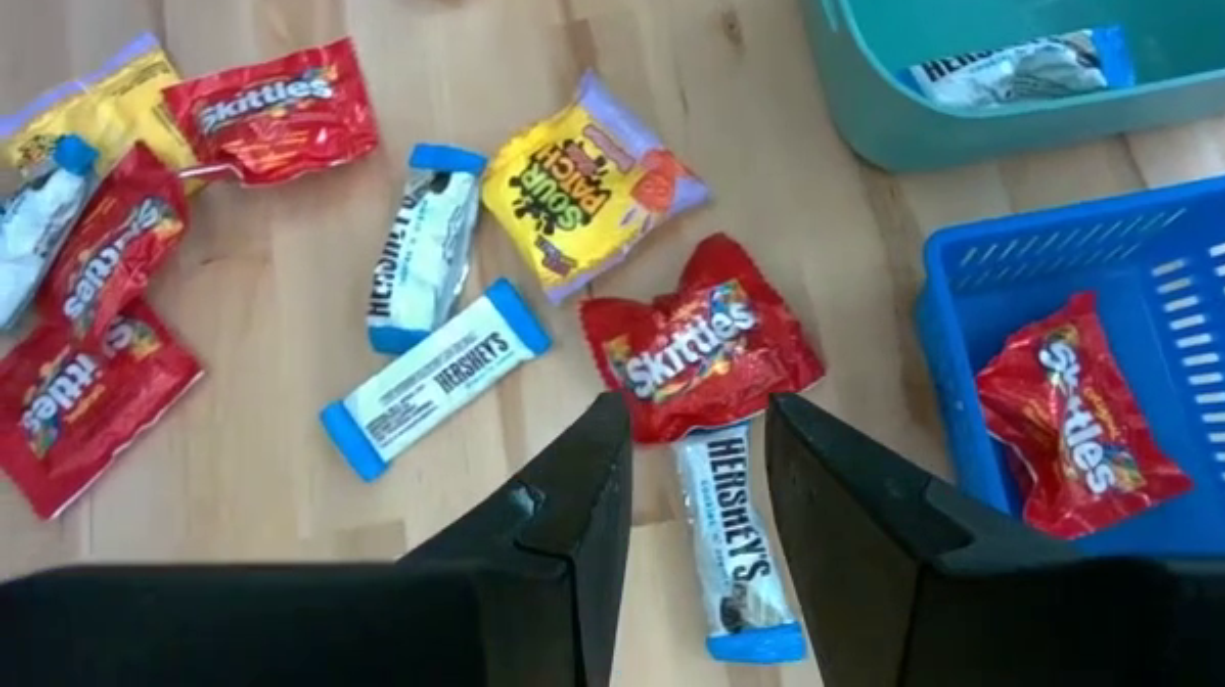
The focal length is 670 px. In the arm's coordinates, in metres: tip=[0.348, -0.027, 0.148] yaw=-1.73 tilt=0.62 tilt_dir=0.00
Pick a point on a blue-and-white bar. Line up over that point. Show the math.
Blue-and-white bar: pixel (731, 534)
Spot straight below the gripper: (723, 463)
Gap right in the picture ≈ 0.002 m
Gap up in the picture ≈ -0.025 m
Picture right, in the arm's axes = (cos(yaw), sin(yaw)) = (cos(-1.73), sin(-1.73)) = (-0.159, -0.987)
Picture up, in the arm's axes = (-sin(yaw), cos(yaw)) = (0.987, -0.159)
Move = gap right · picture right + gap up · picture up = 0.002 · (-0.159, -0.987) + (-0.025) · (0.987, -0.159) = (-0.025, 0.002) m
Target = tip + move = (0.348, -0.027) + (-0.025, 0.002) = (0.323, -0.025) m
Distance to move = √((-0.025)² + 0.002²) = 0.025 m
Already lined up (within 0.02 m)? 0.025 ≥ 0.02, so no
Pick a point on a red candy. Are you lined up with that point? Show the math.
Red candy: pixel (698, 350)
Spot straight below the gripper: (723, 463)
Gap right in the picture ≈ -0.008 m
Gap up in the picture ≈ 0.040 m
Picture right, in the arm's axes = (cos(yaw), sin(yaw)) = (cos(-1.73), sin(-1.73)) = (-0.159, -0.987)
Picture up, in the arm's axes = (-sin(yaw), cos(yaw)) = (0.987, -0.159)
Move = gap right · picture right + gap up · picture up = -0.008 · (-0.159, -0.987) + 0.040 · (0.987, -0.159) = (0.041, 0.002) m
Target = tip + move = (0.348, -0.027) + (0.041, 0.002) = (0.389, -0.025) m
Distance to move = √(0.041² + 0.002²) = 0.041 m
Lined up (within 0.02 m)? 0.041 ≥ 0.02, so no
